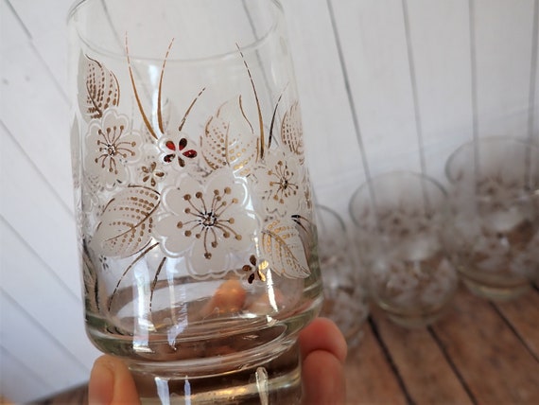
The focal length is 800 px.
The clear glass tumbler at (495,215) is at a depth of 547 millimetres.
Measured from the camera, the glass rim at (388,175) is 542 millimetres away.
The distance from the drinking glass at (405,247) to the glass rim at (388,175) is 52 millimetres.
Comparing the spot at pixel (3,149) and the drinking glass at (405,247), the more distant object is the drinking glass at (405,247).
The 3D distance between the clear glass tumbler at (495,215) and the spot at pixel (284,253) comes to 264 millimetres.
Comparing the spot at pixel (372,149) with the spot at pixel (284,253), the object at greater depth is the spot at pixel (372,149).
